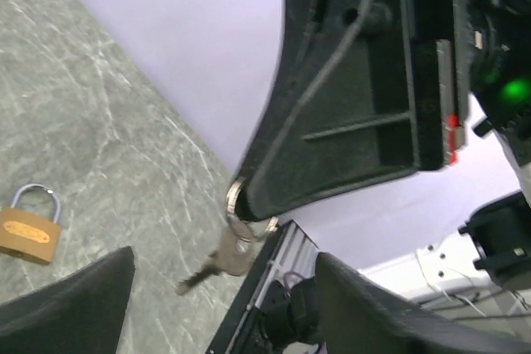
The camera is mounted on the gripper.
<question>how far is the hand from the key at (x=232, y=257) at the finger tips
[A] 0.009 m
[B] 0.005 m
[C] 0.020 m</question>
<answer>C</answer>
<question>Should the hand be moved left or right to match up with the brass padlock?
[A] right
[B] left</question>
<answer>B</answer>
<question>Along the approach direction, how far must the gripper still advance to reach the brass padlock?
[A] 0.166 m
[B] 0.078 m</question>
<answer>A</answer>
